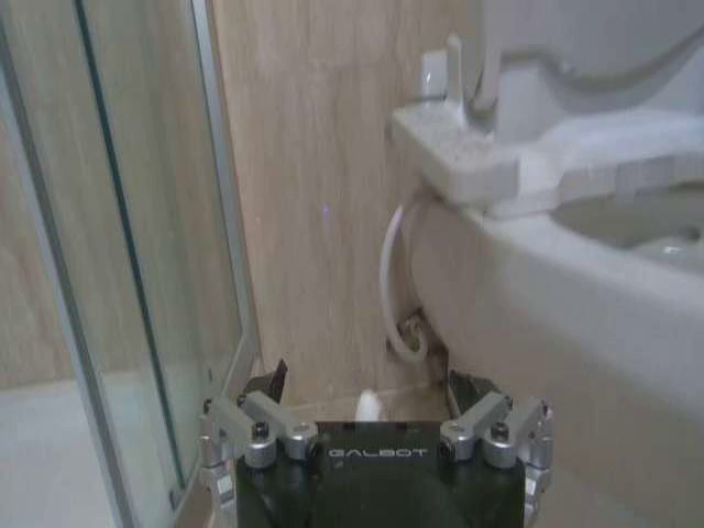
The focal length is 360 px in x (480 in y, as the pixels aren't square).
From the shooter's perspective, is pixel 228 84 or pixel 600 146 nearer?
pixel 600 146

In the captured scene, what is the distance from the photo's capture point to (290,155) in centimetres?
71.8

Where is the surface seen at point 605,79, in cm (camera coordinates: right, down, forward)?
(33.1, -18.7, 45.9)

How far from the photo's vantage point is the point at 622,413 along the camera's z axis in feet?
0.936

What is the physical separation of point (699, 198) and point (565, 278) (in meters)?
0.296

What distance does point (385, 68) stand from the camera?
0.710 meters

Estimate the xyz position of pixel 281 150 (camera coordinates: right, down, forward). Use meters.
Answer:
(-0.146, -0.179, 0.713)

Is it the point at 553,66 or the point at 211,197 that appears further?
the point at 211,197

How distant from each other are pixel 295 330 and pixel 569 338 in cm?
59.6

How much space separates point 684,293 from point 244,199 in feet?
2.183

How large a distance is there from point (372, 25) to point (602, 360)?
0.604m

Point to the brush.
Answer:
(371, 404)

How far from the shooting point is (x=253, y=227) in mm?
733

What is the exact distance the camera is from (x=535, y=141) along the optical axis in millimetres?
457

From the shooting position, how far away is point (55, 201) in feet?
0.927

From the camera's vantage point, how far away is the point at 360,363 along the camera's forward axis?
0.841 metres

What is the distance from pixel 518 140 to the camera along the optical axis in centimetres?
45.1

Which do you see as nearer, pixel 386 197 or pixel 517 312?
pixel 517 312
